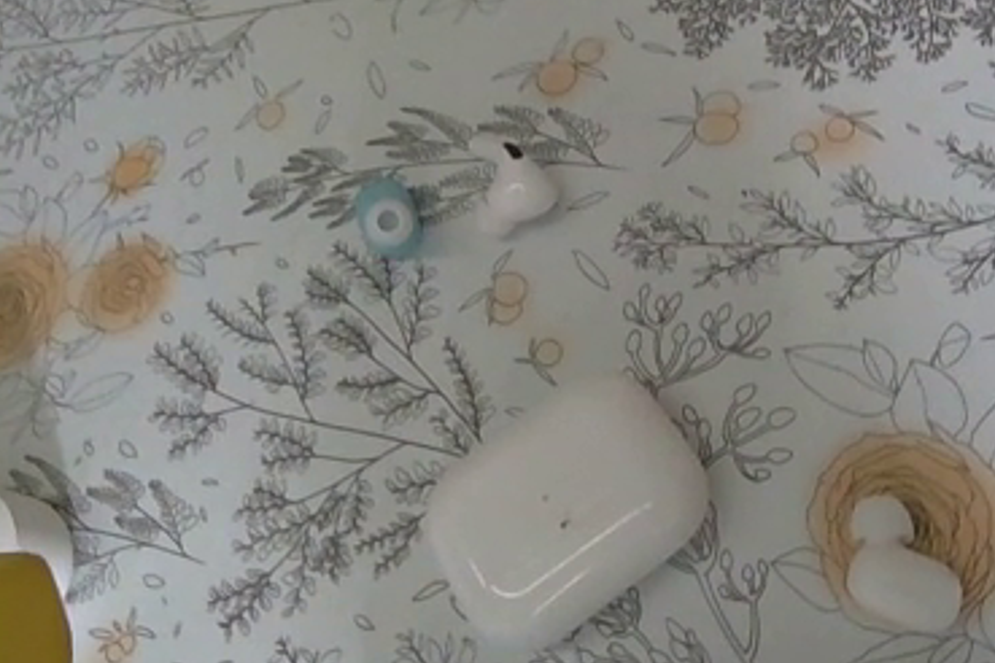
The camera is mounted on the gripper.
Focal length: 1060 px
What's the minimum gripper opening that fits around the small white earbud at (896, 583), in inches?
My estimate is 0.6 in.
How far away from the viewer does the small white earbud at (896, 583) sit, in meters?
The depth is 0.204 m.
